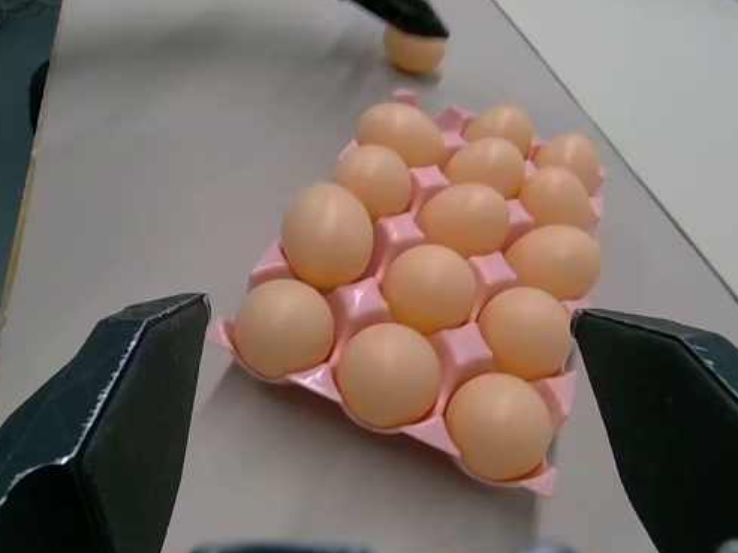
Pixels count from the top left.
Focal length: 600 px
Tell me how long the loose egg is, end to end. Answer in centimeters. Number only.
=> 4.3
Is the loose egg more than 1 cm in width? (yes/no)
=> yes
What's the distance between the loose egg and the carton? Answer in centimeters. Number only.
=> 32.3
